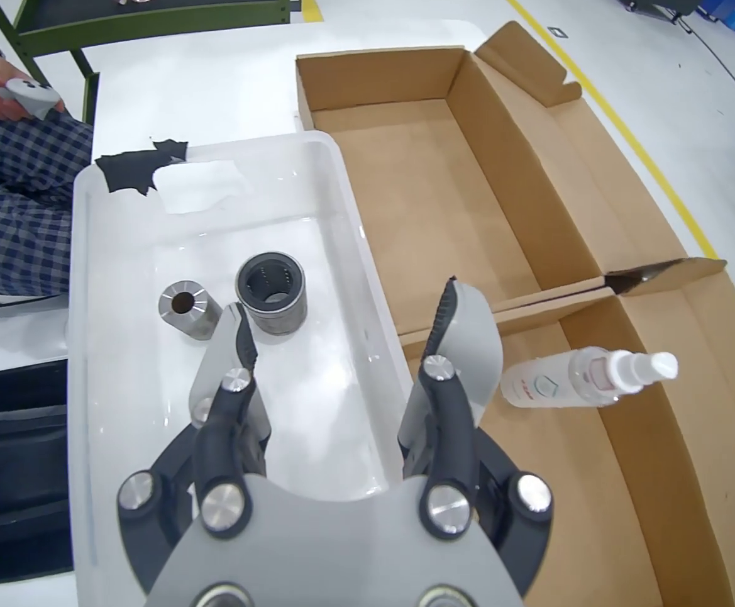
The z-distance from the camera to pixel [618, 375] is 180 mm.
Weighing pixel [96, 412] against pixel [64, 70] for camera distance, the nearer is pixel [96, 412].
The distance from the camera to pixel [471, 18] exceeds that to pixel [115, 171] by 1486 mm.
